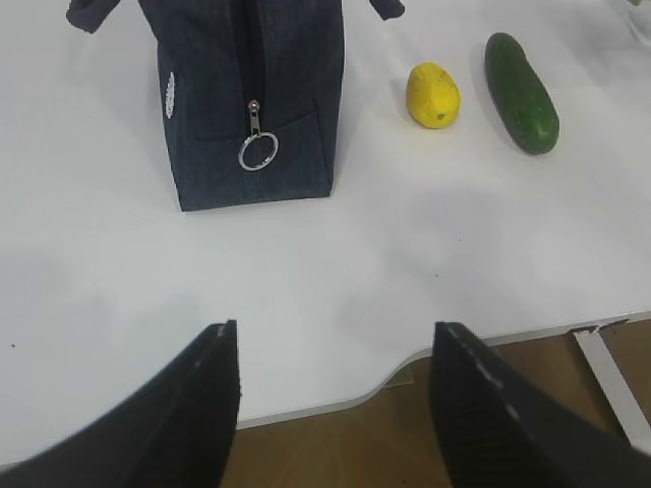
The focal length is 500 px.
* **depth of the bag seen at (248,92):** 0.349 meters
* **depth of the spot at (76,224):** 0.413 meters
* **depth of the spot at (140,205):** 0.428 meters
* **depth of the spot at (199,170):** 0.398 meters
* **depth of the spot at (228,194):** 0.419 meters
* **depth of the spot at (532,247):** 0.425 meters
